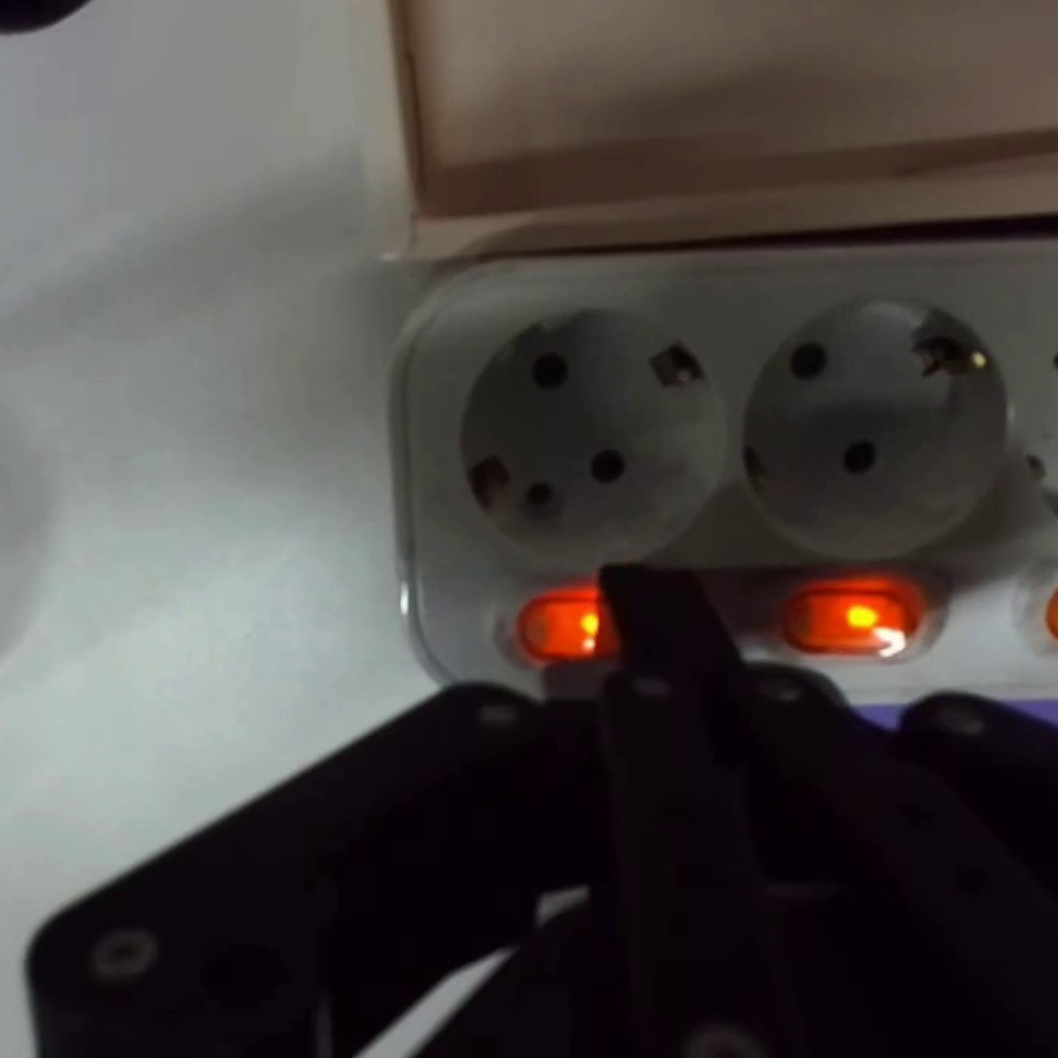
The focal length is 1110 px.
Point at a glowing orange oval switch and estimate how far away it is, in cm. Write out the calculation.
Position in the image: (557, 624)
Opposite edges: (552, 589), (571, 662)
Apparent size = sqrt((571 - 552)**2 + (662 - 589)**2) = 75 px
Real size ~ 1.2 cm
Distance from the camera = focal length * real size / apparent size = 1110 * 1.2 / 75 = 17.8 cm
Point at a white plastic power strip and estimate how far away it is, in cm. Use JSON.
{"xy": [1016, 538], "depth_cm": 16.9}
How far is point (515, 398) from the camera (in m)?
0.174
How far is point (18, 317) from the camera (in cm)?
20.3
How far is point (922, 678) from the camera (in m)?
0.176
